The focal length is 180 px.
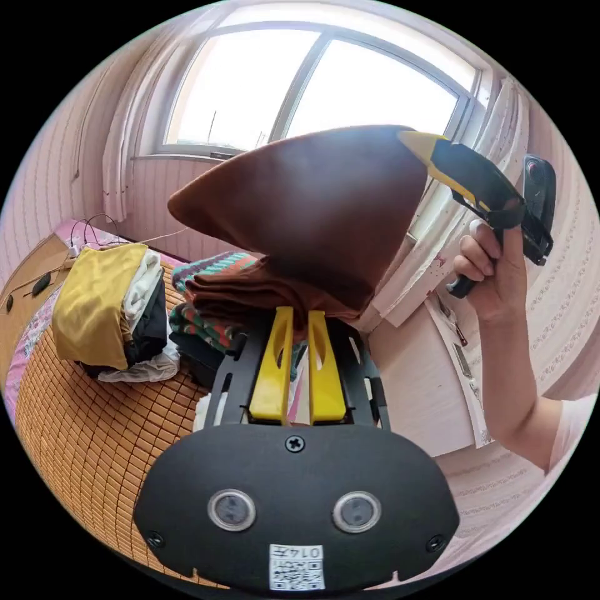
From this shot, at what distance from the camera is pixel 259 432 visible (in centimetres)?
4.7

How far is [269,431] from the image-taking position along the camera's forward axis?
0.156ft

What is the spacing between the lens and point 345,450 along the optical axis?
1.67 inches
